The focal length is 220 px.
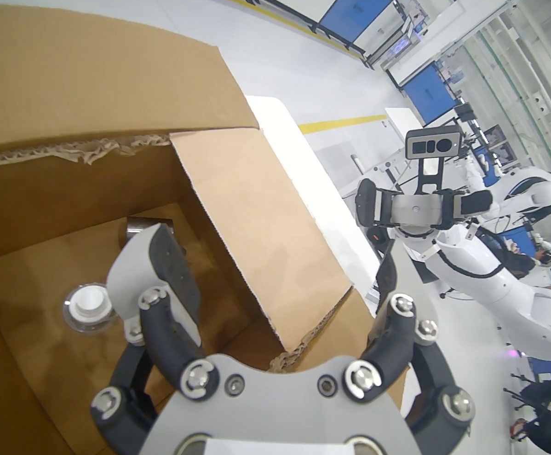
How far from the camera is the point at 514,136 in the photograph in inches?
166.53

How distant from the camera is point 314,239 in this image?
0.258 metres

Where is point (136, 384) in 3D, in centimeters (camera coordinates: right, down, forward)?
(-4.7, 5.3, 7.1)

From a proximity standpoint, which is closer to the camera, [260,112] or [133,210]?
[133,210]

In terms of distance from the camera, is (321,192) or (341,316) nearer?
(341,316)

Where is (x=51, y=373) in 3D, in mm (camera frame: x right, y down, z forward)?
(-215, 140, 195)

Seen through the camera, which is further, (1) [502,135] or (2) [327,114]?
(1) [502,135]

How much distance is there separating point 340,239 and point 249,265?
1.411 feet

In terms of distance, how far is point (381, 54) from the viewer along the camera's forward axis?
4.228m

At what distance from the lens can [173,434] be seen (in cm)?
5.0

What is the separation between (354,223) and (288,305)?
1.671 feet

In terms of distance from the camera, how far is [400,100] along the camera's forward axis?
462.3 cm

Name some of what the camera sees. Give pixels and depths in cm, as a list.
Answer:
- white cap [89, 304]: 21.9 cm

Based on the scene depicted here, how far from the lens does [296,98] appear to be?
2.085m

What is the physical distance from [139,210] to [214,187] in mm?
148

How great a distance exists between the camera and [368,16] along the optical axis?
3.271m

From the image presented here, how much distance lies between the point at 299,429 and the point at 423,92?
655.9cm

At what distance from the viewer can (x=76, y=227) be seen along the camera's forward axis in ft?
0.782
